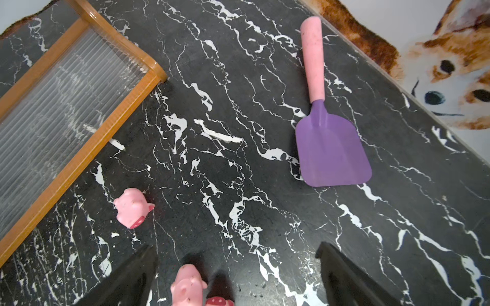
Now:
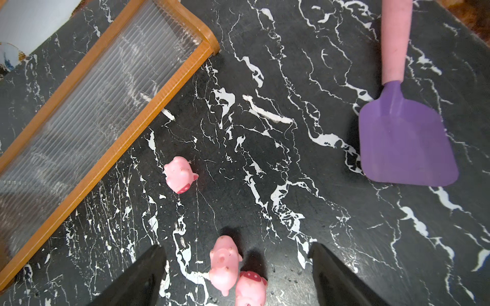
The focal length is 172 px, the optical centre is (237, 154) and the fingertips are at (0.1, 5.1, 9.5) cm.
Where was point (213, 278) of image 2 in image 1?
out of view
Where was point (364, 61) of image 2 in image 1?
[295, 84]
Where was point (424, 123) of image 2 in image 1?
[344, 132]
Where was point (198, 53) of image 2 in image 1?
[144, 82]
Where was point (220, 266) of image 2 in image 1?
[181, 300]
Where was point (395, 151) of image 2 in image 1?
[327, 158]
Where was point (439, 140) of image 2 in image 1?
[356, 145]
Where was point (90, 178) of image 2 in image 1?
[21, 228]
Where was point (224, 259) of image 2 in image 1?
[186, 290]
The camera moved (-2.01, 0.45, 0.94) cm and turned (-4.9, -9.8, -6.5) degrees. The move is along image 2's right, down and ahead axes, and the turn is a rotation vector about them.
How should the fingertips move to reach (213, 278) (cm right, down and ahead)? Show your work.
Match in image 1: out of view, so can't triangulate
Estimated depth: about 16.9 cm
Right of the camera: about -2.4 cm
Down from the camera: about 11.4 cm
Offset = (right, down, depth) - fingertips = (-2.4, 11.4, 16.9) - (0.1, 5.1, 9.5) = (-2.5, 6.3, 7.4) cm
Would closing now pinch that exact spot? no
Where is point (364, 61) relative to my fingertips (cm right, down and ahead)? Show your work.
Match in image 1: (295, 84)
Lens distortion: small, but non-square pixels can throw off triangulation
Estimated depth: about 20.4 cm
Right of the camera: about 15.2 cm
Down from the camera: about -10.4 cm
Offset = (right, down, depth) - fingertips = (15.2, -10.4, 20.4) - (0.1, 5.1, 9.5) = (15.1, -15.5, 10.9) cm
Would closing now pinch that exact spot? no
